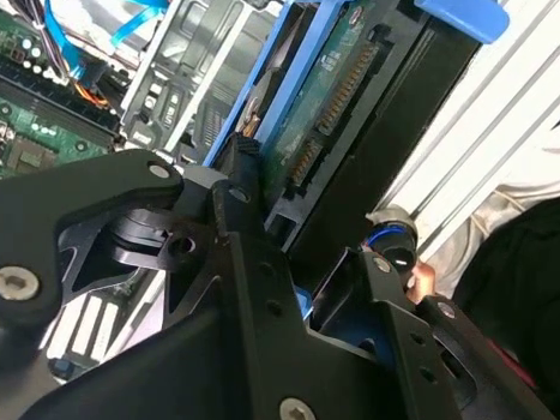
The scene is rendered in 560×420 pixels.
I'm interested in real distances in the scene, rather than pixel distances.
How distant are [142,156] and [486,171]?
1.626ft

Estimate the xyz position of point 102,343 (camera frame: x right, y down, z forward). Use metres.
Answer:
(-0.190, 0.143, 0.497)

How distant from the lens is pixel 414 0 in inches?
4.13

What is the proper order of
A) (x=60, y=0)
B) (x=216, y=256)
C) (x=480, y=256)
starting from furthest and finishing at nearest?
(x=480, y=256), (x=60, y=0), (x=216, y=256)

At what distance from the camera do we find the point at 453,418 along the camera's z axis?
0.079 meters

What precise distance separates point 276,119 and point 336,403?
96mm

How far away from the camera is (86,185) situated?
9.1 cm

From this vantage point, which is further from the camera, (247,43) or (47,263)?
(247,43)

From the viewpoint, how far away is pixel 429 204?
55.1 centimetres

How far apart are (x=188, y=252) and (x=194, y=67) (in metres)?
0.362

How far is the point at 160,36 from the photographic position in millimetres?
287

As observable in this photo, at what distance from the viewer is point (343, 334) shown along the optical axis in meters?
0.115

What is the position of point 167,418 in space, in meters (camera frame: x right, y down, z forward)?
(-0.015, 0.028, 0.062)

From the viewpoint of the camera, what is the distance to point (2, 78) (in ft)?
1.322

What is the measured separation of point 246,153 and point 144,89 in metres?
0.189

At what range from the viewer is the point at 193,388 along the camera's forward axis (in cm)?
6.8

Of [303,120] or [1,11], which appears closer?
[303,120]
